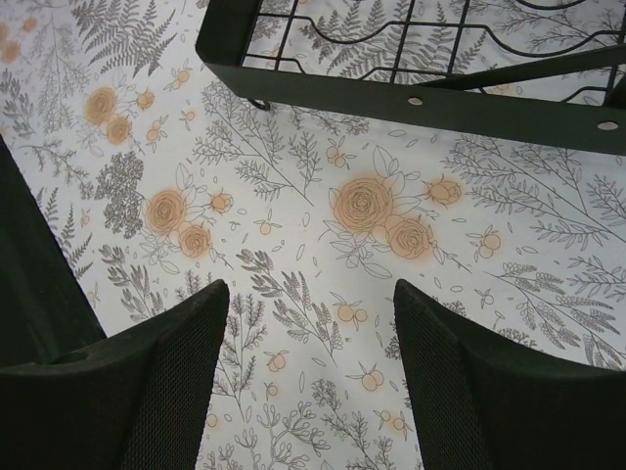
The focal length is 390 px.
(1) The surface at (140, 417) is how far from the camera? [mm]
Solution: It's about 75 millimeters away.
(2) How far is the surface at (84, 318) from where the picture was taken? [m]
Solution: I'd estimate 0.34 meters.
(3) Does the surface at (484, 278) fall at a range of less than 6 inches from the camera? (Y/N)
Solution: N
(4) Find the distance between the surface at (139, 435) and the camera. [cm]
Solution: 7 centimeters.
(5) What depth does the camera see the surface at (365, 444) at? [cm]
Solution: Its depth is about 25 centimeters.
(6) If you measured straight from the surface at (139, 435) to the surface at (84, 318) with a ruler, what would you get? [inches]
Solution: I'd say 12 inches.
